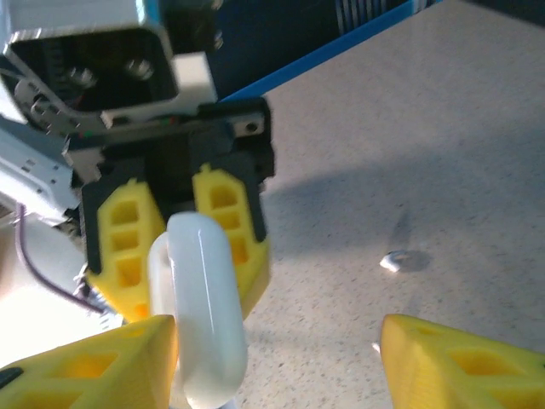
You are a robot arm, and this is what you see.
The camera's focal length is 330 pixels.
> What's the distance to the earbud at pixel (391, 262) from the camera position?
15.7 inches
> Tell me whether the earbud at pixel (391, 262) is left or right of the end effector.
right
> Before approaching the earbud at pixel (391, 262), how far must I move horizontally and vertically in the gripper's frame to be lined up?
5.4 inches right / 6.4 inches down
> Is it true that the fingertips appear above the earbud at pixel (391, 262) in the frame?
no
